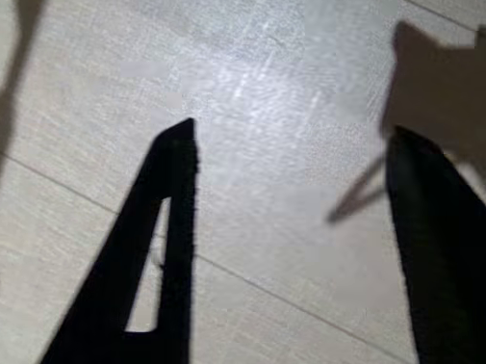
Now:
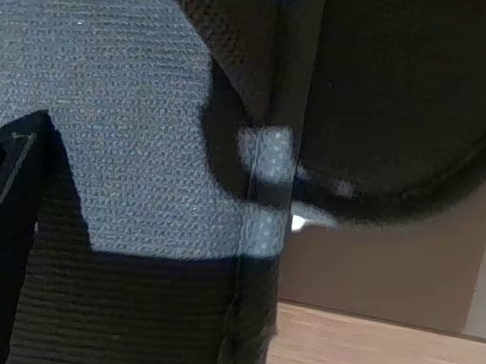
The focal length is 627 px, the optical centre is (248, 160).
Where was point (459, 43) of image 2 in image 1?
out of view
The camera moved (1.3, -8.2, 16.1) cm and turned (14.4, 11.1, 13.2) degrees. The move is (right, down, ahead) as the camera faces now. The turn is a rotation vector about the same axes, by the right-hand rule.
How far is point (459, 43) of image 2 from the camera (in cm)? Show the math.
Same point in image 1: out of view, so can't triangulate
Depth by eye ≈ 14.3 cm
